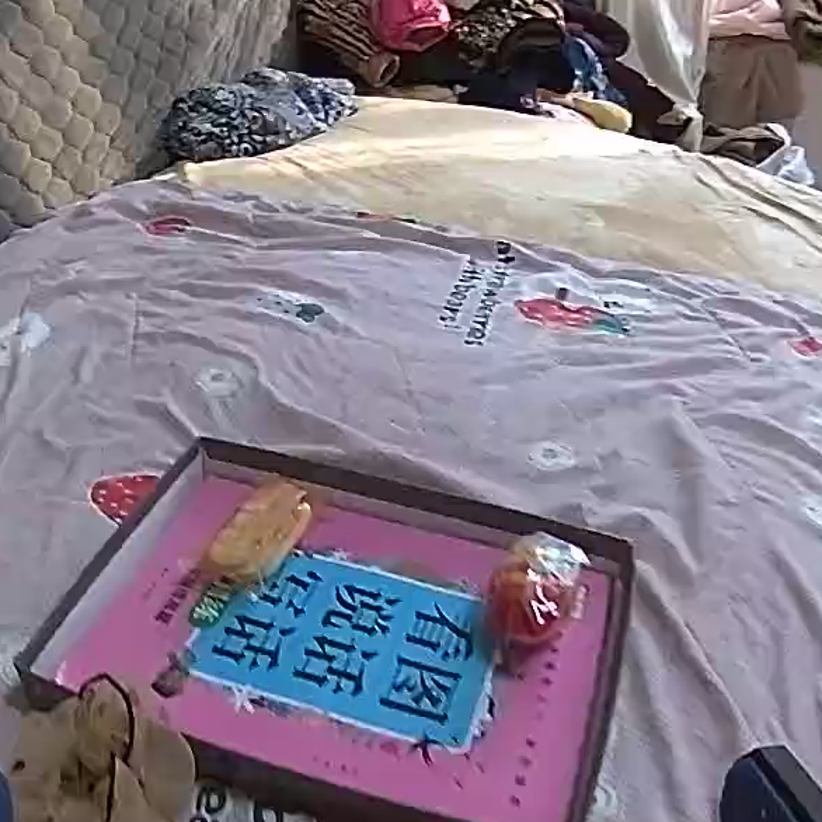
> To stack the yellow snack at x=263, y=528 on top of the pink book, which way across the picture must the yellow snack at x=263, y=528 be moved, right or left?
right
> On which side should I place a label so it stays clear of the pink book, right or left?
left
> To crop the red snack at x=532, y=592 out of this picture while leaving the yellow snack at x=263, y=528 in, which edge, left or right, should the crop come from?
right
